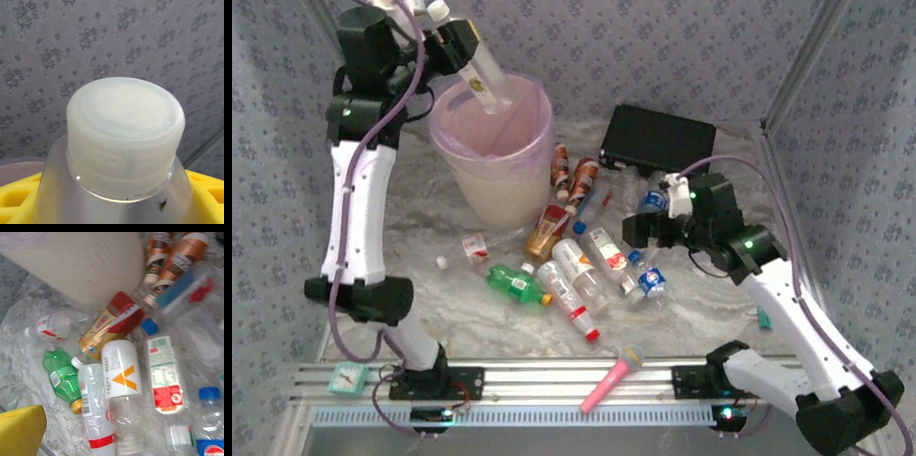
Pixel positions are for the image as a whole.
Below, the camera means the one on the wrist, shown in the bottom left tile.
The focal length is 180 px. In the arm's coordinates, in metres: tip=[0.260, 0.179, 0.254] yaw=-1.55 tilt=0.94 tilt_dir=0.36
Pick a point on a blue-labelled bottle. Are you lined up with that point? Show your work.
Blue-labelled bottle: at (212, 447)
Going straight down, the gripper lands at: (197, 420)
Gap right in the picture ≈ 0.019 m
Gap up in the picture ≈ -0.033 m
Picture right, in the arm's axes = (cos(yaw), sin(yaw)) = (cos(-1.55), sin(-1.55)) = (0.021, -1.000)
Picture up, in the arm's axes = (-sin(yaw), cos(yaw)) = (1.000, 0.021)
Move = gap right × picture right + gap up × picture up = 0.019 × (0.021, -1.000) + (-0.033) × (1.000, 0.021) = (-0.033, -0.020) m
Target = tip + move = (0.260, 0.179) + (-0.033, -0.020) = (0.227, 0.159) m
Length of the move = √((-0.033)² + (-0.020)²) = 0.039 m
Lined up (within 0.02 m)? 0.039 ≥ 0.02, so no
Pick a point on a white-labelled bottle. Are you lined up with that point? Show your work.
White-labelled bottle: at (120, 369)
Going straight down, the gripper lands at: (197, 420)
Gap right in the picture ≈ -0.104 m
Gap up in the picture ≈ 0.081 m
Picture right, in the arm's axes = (cos(yaw), sin(yaw)) = (cos(-1.55), sin(-1.55)) = (0.021, -1.000)
Picture up, in the arm's axes = (-sin(yaw), cos(yaw)) = (1.000, 0.021)
Move = gap right × picture right + gap up × picture up = -0.104 × (0.021, -1.000) + 0.081 × (1.000, 0.021) = (0.079, 0.106) m
Target = tip + move = (0.260, 0.179) + (0.079, 0.106) = (0.339, 0.285) m
Length of the move = √(0.079² + 0.106²) = 0.132 m
Lined up (within 0.02 m)? 0.132 ≥ 0.02, so no
